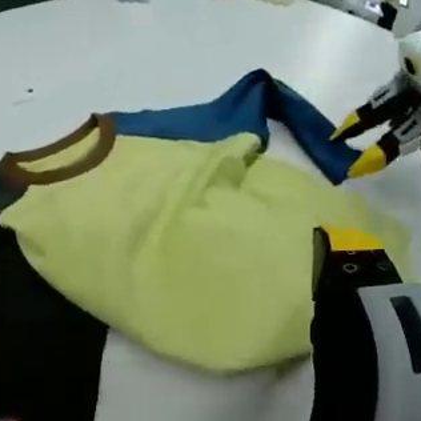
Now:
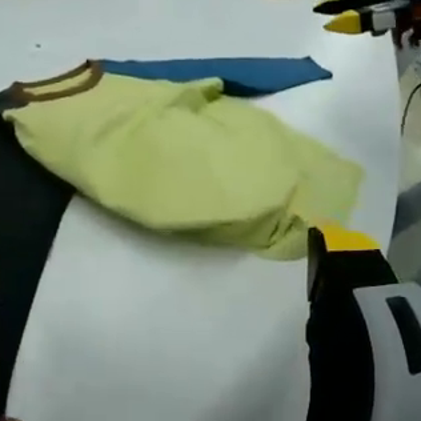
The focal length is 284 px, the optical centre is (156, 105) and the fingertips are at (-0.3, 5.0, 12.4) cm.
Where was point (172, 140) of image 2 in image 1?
[219, 236]
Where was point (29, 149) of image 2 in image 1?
[44, 273]
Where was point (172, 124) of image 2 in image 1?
[215, 212]
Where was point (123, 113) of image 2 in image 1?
[152, 205]
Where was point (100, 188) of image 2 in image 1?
[145, 329]
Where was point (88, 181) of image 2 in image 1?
[128, 319]
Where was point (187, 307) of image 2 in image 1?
out of view
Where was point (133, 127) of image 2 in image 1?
[169, 220]
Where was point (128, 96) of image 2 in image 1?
[152, 169]
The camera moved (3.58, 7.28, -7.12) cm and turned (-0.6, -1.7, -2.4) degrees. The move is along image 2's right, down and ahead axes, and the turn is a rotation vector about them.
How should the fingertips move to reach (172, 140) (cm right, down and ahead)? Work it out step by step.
Same point in image 1: (219, 236)
Lens distortion: too large to triangulate
Depth by eye ~ 28.3 cm
Right of the camera ~ 1.7 cm
Down from the camera ~ 3.6 cm
Offset = (right, down, depth) - fingertips = (1.7, 3.6, 28.3) - (-0.3, 5.0, 12.4) = (2.0, -1.4, 15.9) cm
Would closing now pinch that exact spot? no
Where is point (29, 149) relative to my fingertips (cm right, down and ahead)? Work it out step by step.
Same point in image 1: (44, 273)
Lens distortion: too large to triangulate
Depth by eye ~ 24.0 cm
Right of the camera ~ -11.6 cm
Down from the camera ~ 4.1 cm
Offset = (right, down, depth) - fingertips = (-11.6, 4.1, 24.0) - (-0.3, 5.0, 12.4) = (-11.3, -0.9, 11.6) cm
Would closing now pinch that exact spot? no
